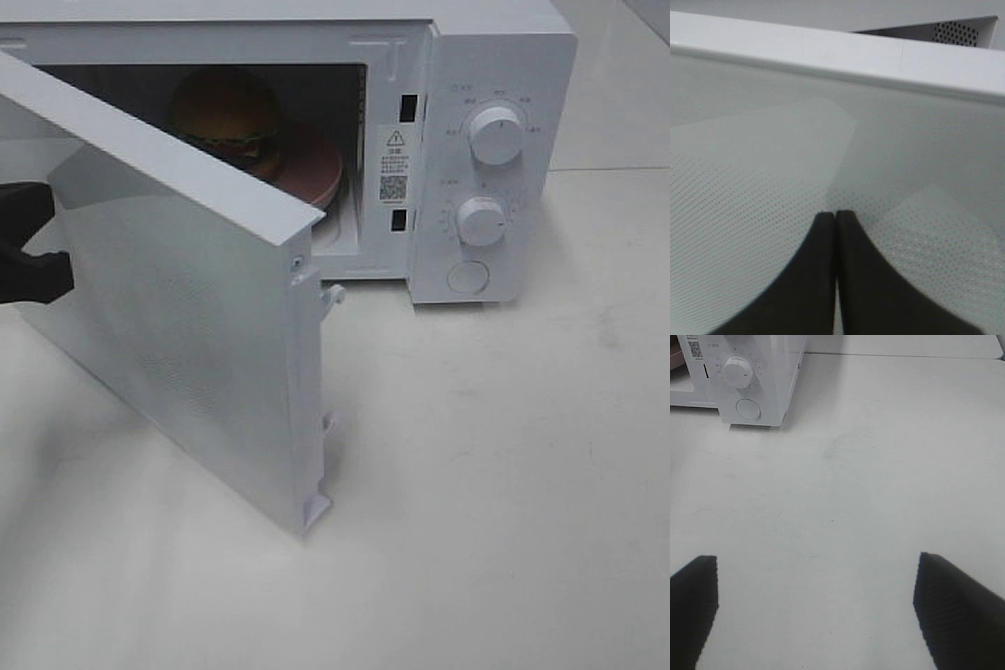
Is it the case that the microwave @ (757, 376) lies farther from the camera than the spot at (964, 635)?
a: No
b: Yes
b: Yes
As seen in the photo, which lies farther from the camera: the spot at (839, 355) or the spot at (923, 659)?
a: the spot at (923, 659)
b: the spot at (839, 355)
b: the spot at (839, 355)
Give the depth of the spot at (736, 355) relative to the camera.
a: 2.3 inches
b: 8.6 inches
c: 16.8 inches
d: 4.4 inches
c: 16.8 inches
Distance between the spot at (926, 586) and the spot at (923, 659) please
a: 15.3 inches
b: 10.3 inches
b: 10.3 inches
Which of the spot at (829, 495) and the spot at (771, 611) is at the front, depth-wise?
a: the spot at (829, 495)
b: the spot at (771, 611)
b: the spot at (771, 611)
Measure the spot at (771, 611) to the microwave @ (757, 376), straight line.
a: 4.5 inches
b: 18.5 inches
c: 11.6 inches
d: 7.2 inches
c: 11.6 inches
